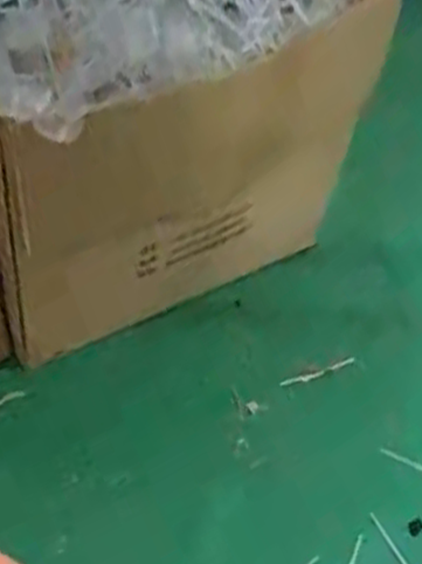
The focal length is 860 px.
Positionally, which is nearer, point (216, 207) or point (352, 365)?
point (216, 207)

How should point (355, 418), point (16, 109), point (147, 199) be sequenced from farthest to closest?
point (355, 418), point (147, 199), point (16, 109)

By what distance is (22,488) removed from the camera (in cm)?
111.5

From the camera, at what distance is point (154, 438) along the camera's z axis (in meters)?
1.137

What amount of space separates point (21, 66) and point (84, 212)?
177 mm

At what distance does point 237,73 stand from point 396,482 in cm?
57.3

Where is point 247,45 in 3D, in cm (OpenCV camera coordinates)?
(3.7, -25.4, 96.4)

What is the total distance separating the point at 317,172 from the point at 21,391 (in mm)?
489

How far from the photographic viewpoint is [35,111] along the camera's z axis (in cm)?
88.8

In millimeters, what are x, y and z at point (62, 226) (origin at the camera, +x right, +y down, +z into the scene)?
(-173, -64, 1000)

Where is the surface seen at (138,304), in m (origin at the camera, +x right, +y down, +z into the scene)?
(-0.099, 0.031, 1.174)

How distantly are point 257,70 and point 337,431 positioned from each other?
1.618ft

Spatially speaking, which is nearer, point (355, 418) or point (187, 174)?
point (187, 174)

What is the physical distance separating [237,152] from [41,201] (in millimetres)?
244

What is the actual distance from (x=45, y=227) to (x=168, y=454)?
13.82 inches

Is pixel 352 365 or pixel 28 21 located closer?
pixel 28 21

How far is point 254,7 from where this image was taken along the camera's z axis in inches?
37.65

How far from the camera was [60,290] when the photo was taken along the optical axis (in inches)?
42.23

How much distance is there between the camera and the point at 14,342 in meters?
1.128

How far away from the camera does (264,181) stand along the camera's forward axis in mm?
1105

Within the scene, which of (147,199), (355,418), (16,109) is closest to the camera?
(16,109)

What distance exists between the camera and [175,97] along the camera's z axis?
940 millimetres

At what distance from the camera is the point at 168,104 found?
94.0 cm
